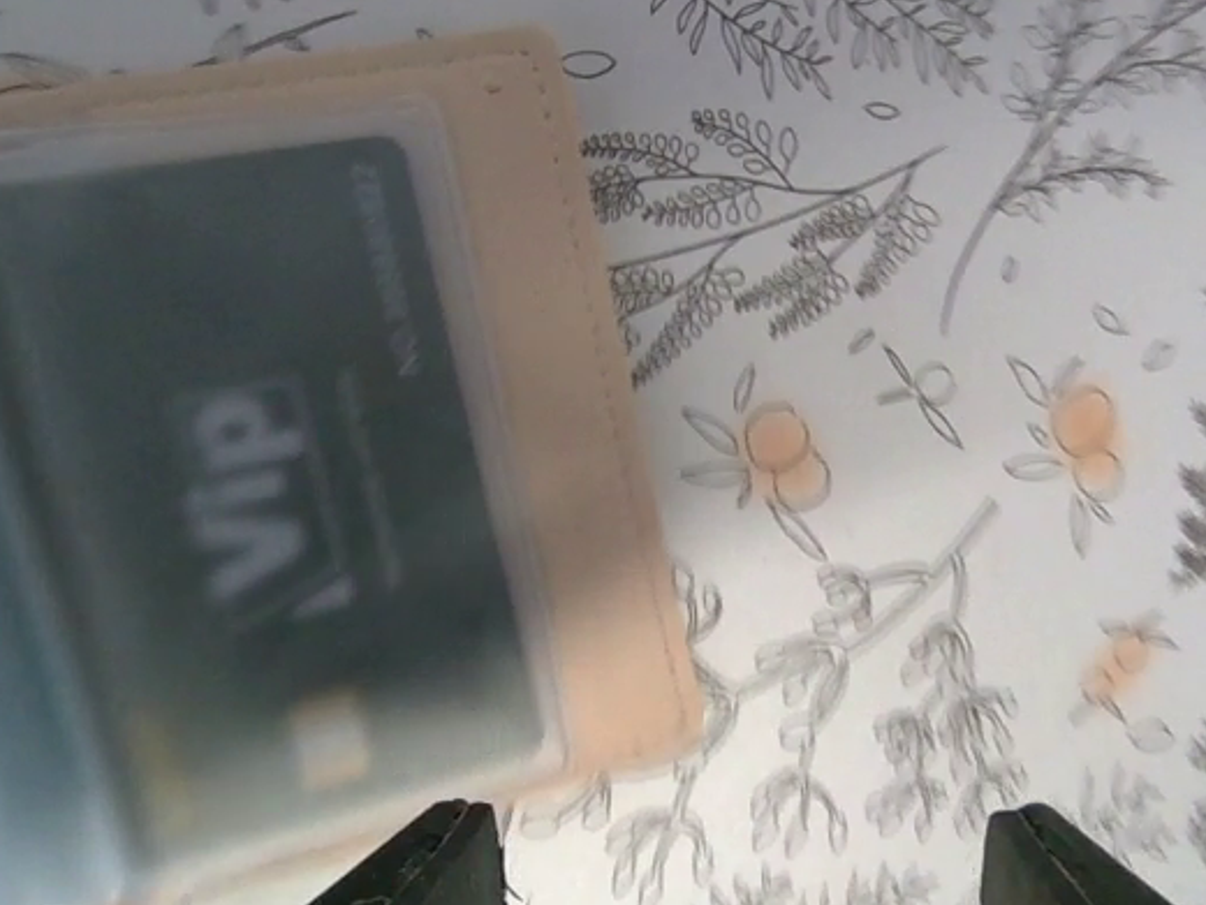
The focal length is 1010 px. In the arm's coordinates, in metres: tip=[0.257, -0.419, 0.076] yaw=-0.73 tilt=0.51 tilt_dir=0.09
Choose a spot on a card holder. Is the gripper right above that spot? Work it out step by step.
Card holder: at (612, 545)
Spot straight below the gripper: (613, 704)
Error right in the image ~ 0.001 m
Error up in the image ~ 0.023 m
Image right, in the arm's axes = (cos(yaw), sin(yaw)) = (cos(-0.73), sin(-0.73)) = (0.745, -0.667)
Image up, in the arm's axes = (-sin(yaw), cos(yaw)) = (0.667, 0.745)
Move = error right * image right + error up * image up = 0.001 * (0.745, -0.667) + 0.023 * (0.667, 0.745) = (0.016, 0.016) m
New position = tip + move = (0.257, -0.419) + (0.016, 0.016) = (0.273, -0.403) m
Length of the move = sqrt(0.016**2 + 0.016**2) = 0.023 m
Lined up (within 0.02 m)? 0.023 >= 0.02, so no
